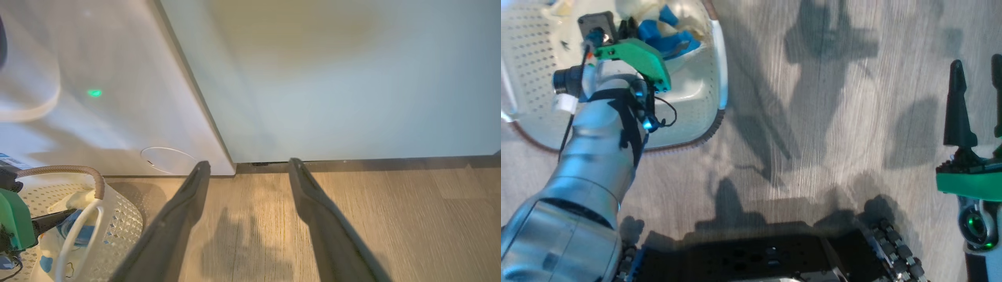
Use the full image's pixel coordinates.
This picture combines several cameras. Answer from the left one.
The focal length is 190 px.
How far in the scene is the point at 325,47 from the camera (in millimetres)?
161

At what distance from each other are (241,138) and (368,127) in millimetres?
167

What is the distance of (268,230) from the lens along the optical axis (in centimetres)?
34.4

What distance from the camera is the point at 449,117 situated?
0.711ft

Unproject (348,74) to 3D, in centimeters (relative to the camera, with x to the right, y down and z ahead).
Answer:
(9.5, -6.4, 18.1)

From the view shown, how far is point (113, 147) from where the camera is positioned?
1.080 feet

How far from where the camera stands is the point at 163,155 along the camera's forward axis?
340 millimetres

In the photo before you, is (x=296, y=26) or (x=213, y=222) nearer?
(x=296, y=26)

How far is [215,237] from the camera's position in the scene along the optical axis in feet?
1.161

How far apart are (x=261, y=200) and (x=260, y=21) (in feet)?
1.028

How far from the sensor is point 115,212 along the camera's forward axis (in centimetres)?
31.1

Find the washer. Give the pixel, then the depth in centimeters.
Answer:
[117, 78], 20.2 centimeters

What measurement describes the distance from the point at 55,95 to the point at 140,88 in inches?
5.17

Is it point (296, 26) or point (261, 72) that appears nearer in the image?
point (296, 26)

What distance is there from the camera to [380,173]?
373 mm

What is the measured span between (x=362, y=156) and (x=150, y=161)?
376mm

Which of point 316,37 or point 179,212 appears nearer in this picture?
point 179,212

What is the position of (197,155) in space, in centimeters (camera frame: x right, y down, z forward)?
(-8.9, 2.6, 33.1)
